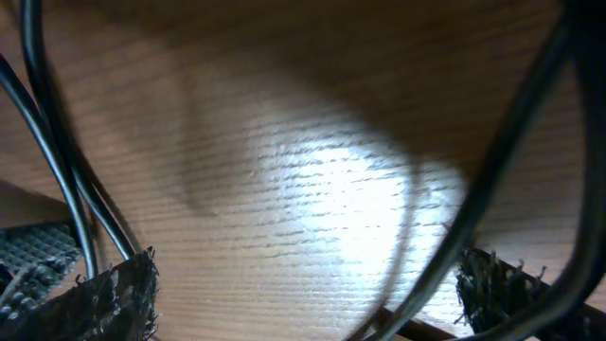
<question>Compute the depth of the surface at (498, 184) in camera coordinates.</question>
<answer>8.4 centimeters.</answer>
<question>I'd like the distance from the camera to the surface at (76, 203).</question>
<answer>12.4 centimeters.</answer>
<question>what is distance of the surface at (26, 134) to the camera</question>
<answer>11.6 centimeters.</answer>
<question>The surface at (441, 176) is how far from the camera?</question>
<answer>8.6 centimeters.</answer>
<question>Roughly how far is the surface at (76, 203) from the surface at (473, 42) in the actual scene?</question>
<answer>14.8 centimeters.</answer>
<question>Checking: how far is the surface at (473, 42) from my camera right now?</question>
<answer>6.9 centimeters.</answer>
<question>What depth would a depth sensor at the camera report for the surface at (35, 306)?</question>
<answer>12.4 centimeters.</answer>
<question>Tell me how far into the scene the surface at (290, 176) sits, measured from the camera.</question>
<answer>9.8 centimeters.</answer>
